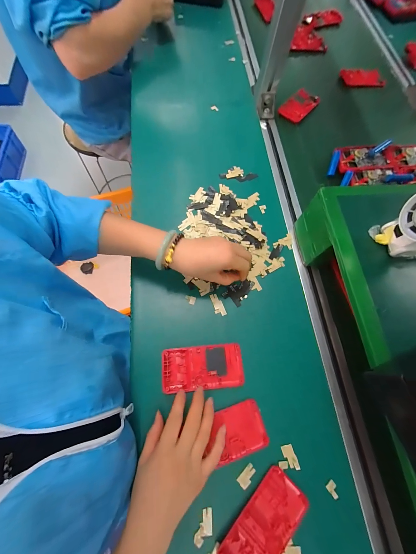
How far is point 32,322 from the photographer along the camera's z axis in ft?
0.687

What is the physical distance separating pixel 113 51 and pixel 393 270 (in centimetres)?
72.8

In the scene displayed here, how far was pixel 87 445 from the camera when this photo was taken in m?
0.189

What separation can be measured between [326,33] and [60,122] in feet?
5.374

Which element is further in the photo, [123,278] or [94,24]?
[123,278]

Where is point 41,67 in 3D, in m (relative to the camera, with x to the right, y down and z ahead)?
(-0.426, -0.538, 0.570)

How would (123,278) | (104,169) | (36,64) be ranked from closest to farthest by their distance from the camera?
(36,64), (123,278), (104,169)

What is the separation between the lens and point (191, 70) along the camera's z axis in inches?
23.50

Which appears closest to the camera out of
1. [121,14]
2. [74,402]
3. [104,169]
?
[74,402]

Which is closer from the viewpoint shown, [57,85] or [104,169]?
[57,85]

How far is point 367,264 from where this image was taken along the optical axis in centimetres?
33.3

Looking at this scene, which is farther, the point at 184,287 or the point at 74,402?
the point at 184,287

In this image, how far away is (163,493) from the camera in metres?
0.249

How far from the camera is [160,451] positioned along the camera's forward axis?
26.2 cm

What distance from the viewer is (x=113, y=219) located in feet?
1.063

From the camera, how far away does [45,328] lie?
0.723 feet

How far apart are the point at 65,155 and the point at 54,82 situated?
1350 millimetres

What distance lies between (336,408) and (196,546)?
0.941ft

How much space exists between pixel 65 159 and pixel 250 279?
1992mm

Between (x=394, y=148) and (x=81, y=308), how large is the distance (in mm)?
705

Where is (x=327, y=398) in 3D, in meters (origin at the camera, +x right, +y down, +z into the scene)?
(0.220, 0.223, 0.408)

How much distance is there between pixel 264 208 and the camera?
0.453 meters

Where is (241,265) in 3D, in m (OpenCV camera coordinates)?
(0.048, -0.017, 0.321)
